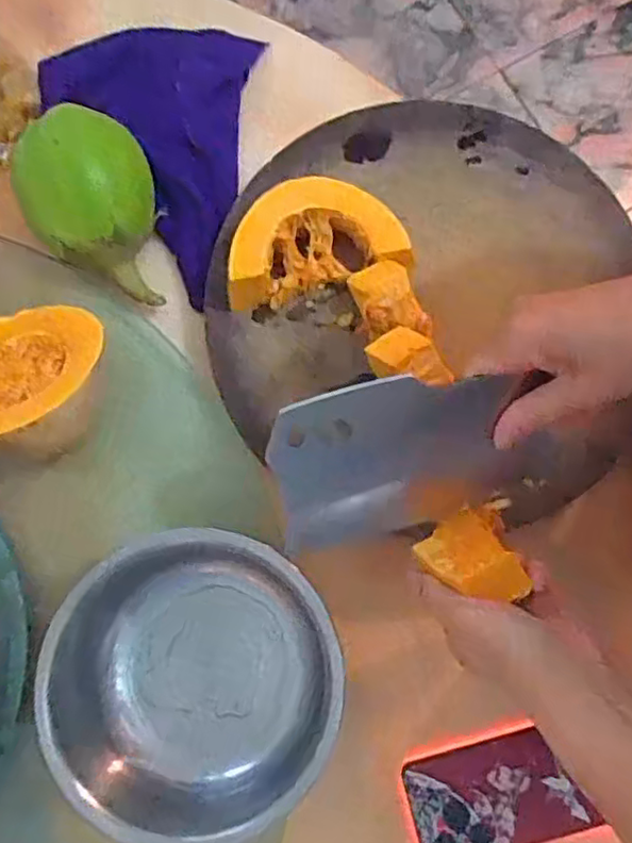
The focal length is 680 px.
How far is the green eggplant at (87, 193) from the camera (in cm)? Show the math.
Edges: (43, 112), (160, 306)
Actual size ≈ 18.1 cm
Size in the image = √((160 - 43)² + (306 - 112)²) = 227 px
Depth = focal length × actual size / size in the image = 680 × 18.1 / 227 = 54.2 cm
